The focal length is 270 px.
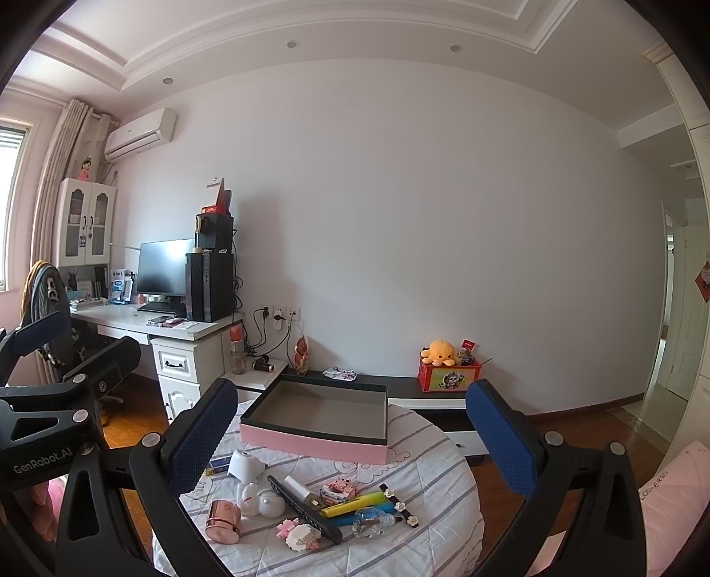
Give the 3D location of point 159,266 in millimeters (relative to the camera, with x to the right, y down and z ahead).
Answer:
(-1276, -255, 1498)

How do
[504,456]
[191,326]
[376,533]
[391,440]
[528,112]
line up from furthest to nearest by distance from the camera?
[528,112] → [191,326] → [391,440] → [376,533] → [504,456]

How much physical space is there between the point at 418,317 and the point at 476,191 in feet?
2.862

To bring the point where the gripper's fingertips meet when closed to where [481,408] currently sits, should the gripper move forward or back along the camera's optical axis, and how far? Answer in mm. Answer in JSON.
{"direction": "back", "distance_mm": 37}

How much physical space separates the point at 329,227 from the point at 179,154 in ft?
4.575

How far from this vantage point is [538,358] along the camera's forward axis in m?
1.546

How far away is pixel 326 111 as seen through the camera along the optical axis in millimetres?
1463

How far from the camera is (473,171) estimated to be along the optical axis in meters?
1.447

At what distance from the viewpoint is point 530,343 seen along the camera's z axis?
5.050 feet

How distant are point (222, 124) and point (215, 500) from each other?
7.035ft

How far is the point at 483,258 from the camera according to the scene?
4.948 ft

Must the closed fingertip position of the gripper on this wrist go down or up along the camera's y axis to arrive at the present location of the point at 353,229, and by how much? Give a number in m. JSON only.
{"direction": "up", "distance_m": 0.470}

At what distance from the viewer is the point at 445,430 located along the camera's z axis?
1236 mm

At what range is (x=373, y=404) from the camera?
66.7cm

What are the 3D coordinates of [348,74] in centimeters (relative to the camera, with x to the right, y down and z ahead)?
(-1.2, -160.3, 141.0)

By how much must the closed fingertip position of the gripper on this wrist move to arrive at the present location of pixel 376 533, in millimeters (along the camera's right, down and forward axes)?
(35, 272, 142)

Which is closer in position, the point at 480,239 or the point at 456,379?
the point at 456,379

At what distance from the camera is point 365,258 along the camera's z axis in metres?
1.561

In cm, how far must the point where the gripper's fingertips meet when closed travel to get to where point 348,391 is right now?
57.6

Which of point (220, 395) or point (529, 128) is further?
point (529, 128)

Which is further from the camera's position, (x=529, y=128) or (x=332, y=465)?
(x=529, y=128)

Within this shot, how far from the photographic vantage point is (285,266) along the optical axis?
1598 mm

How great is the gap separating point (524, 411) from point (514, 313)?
2.507ft

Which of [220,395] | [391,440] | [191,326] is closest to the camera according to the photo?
[220,395]

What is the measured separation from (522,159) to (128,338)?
2087 millimetres

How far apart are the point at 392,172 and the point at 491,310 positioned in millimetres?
1036

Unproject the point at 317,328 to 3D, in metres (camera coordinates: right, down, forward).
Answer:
(-0.193, 0.146, 1.627)
